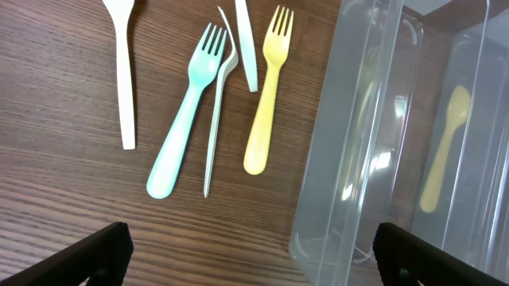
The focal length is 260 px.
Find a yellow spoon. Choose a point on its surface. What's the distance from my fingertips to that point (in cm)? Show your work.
Where the fingertips would meet: at (252, 234), depth ≈ 9.5 cm
Yellow spoon: at (458, 107), depth ≈ 31.8 cm
Forward = object depth - fingertip depth = 31.8 - 9.5 = 22.3 cm
Right of the fingertips ≈ 25.4 cm
Down from the fingertips ≈ -7.8 cm
Straight-line distance = √(forward² + right² + down²) = √(22.3² + 25.4² + (-7.8)²) = 34.7 cm
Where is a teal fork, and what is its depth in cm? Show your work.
Position in the image: (205, 59)
Edge pixels: (154, 197), (216, 34)
Size in pixels = √((216 - 154)² + (197 - 34)²) = 174 px
Physical size ≈ 15.6 cm
Depth = focal length · physical size / size in pixels = 260 · 15.6 / 174 = 23.3 cm
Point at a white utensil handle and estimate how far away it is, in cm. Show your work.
Position in the image: (124, 82)
Edge pixels: (120, 30), (129, 149)
Size in pixels = √((129 - 120)² + (149 - 30)²) = 119 px
Physical size ≈ 9.9 cm
Depth = focal length · physical size / size in pixels = 260 · 9.9 / 119 = 21.6 cm
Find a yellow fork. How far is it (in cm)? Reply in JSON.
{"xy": [276, 44], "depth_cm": 25.0}
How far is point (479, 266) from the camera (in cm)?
32.8
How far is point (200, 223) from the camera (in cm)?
23.7
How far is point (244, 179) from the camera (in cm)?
24.7
